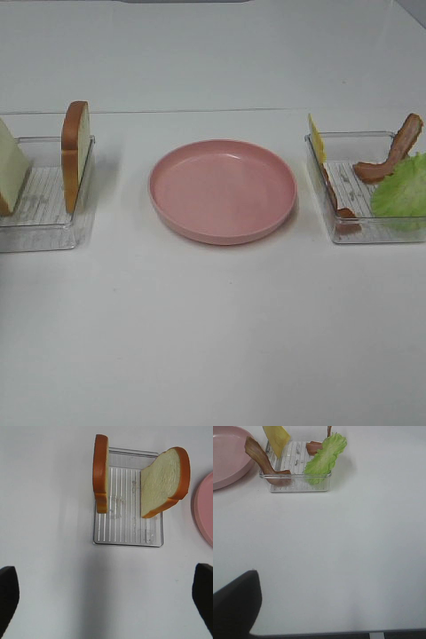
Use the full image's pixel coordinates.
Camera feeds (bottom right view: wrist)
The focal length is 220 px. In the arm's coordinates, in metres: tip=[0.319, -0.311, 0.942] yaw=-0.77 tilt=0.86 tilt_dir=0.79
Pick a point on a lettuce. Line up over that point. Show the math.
Lettuce: pixel (324, 455)
Spot straight below the gripper: (335, 621)
Gap right in the image ≈ -0.024 m
Gap up in the image ≈ 0.302 m
Image right, in the arm's axes = (cos(yaw), sin(yaw)) = (cos(-0.77), sin(-0.77)) = (0.718, -0.696)
Image up, in the arm's axes = (-sin(yaw), cos(yaw)) = (0.696, 0.718)
Move = gap right * image right + gap up * image up = -0.024 * (0.718, -0.696) + 0.302 * (0.696, 0.718) = (0.193, 0.234) m
New position = tip + move = (0.319, -0.311) + (0.193, 0.234) = (0.512, -0.077) m
Length of the move = sqrt(0.193^2 + 0.234^2) = 0.303 m
Lined up to begin with (within 0.02 m)? 0.303 >= 0.02, so no
